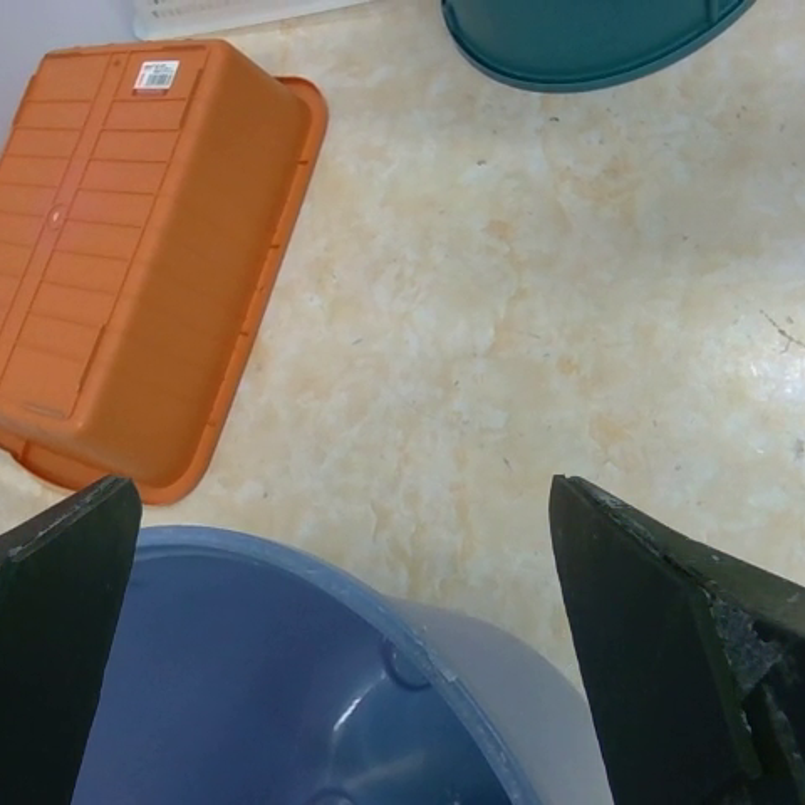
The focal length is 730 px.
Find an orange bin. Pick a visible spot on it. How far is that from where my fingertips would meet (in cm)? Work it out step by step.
Where the fingertips would meet: at (340, 496), depth: about 14.9 cm
Orange bin: at (99, 311), depth: about 51.0 cm
Forward = object depth - fingertip depth = 51.0 - 14.9 = 36.1 cm
Right of the fingertips: about -17.0 cm
Down from the fingertips: about -8.4 cm
Straight-line distance = sqrt(forward^2 + right^2 + down^2) = sqrt(36.1^2 + (-17.0)^2 + (-8.4)^2) = 40.8 cm
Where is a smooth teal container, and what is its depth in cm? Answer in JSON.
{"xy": [552, 46], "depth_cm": 49.4}
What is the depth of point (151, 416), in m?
0.527
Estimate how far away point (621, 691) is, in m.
0.112
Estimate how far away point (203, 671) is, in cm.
34.9
